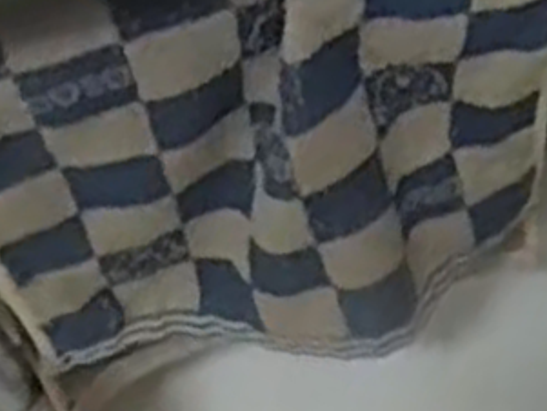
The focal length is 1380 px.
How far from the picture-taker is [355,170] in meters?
0.453

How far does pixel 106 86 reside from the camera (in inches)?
15.75

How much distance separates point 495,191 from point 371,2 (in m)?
0.134

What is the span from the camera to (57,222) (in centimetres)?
46.8

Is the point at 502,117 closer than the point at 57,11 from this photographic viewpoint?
No

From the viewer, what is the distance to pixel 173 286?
53.3cm

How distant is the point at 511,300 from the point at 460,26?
0.286m

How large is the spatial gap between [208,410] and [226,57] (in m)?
0.295

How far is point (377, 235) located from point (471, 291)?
0.651 feet

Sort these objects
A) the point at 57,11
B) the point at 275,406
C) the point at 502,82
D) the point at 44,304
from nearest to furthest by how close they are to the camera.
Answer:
1. the point at 57,11
2. the point at 502,82
3. the point at 44,304
4. the point at 275,406

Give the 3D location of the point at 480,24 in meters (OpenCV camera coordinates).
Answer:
(0.062, -0.054, 0.413)

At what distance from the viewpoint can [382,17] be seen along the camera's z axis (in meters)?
0.402

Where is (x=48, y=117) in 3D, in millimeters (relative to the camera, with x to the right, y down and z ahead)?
(-66, -26, 406)

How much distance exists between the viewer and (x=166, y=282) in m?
0.531

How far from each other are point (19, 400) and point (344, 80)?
0.229 m

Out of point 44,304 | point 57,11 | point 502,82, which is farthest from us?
point 44,304

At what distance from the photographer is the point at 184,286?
1.751 feet

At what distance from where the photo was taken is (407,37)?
414 millimetres

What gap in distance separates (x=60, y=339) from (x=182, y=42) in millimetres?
181

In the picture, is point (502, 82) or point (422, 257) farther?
point (422, 257)

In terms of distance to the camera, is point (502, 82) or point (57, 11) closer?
point (57, 11)

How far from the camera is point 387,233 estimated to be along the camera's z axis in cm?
48.4

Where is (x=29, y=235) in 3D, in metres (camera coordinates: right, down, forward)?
(-0.082, 0.010, 0.466)
